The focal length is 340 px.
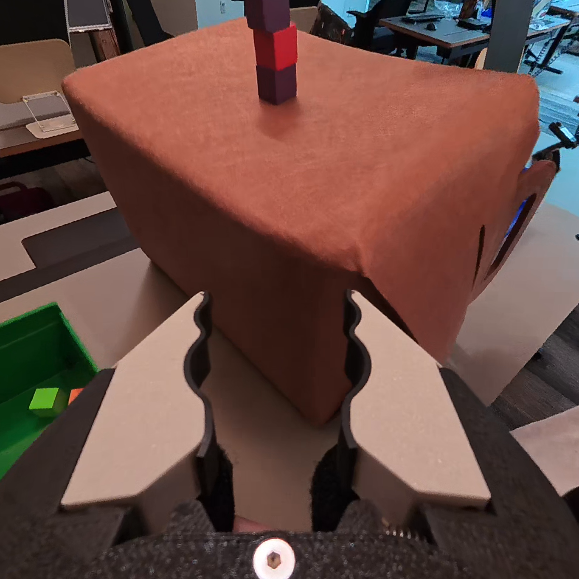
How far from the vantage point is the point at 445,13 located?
365.1 cm

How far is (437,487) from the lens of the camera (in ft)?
0.20

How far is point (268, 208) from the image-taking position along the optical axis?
22.6 cm

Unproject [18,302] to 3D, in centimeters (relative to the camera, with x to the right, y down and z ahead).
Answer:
(-40.6, 2.2, 50.4)

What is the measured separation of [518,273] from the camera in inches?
24.72

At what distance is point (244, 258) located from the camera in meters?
0.25

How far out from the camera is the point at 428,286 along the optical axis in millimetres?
229

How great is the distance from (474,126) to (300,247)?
16.5 cm

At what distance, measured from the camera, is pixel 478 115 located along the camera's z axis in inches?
10.59

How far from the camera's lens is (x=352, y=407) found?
77 mm

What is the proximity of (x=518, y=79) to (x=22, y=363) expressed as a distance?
0.57 m

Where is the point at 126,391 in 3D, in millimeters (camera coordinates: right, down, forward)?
(-40, 25, 81)

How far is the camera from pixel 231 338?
1.422ft

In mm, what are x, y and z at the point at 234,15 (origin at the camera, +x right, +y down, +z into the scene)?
(-704, -3464, 4777)

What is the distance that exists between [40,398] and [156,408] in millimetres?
406

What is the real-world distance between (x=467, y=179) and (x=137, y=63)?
34.7cm

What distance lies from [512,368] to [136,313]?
55.1 cm

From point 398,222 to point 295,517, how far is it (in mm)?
310
